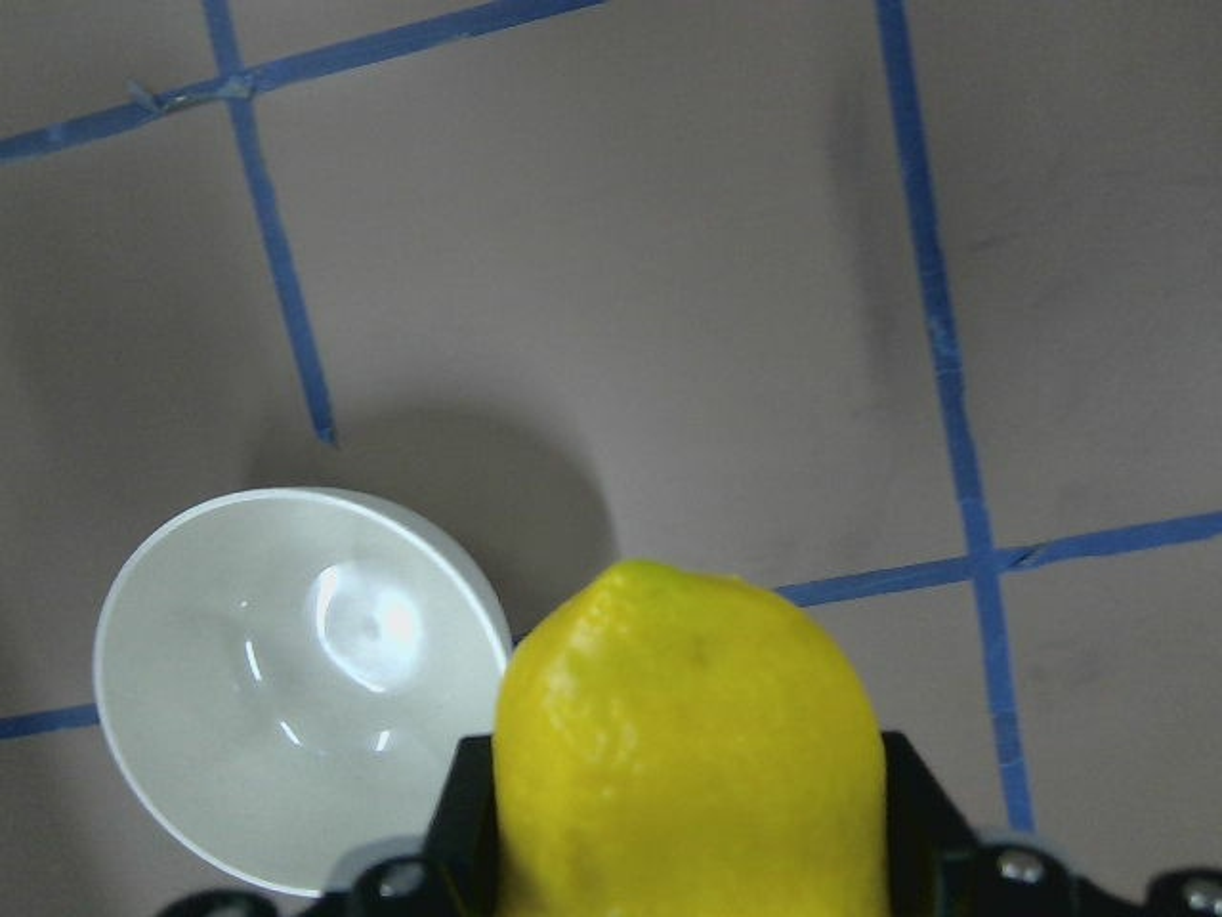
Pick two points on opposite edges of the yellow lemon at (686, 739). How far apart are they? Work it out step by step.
True size ~ 5.9 cm
Edges: (493, 739), (879, 739)
Apparent size = 879 - 493 = 386 px
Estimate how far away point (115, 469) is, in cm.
37.6
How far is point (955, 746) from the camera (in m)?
0.359
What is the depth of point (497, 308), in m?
0.345
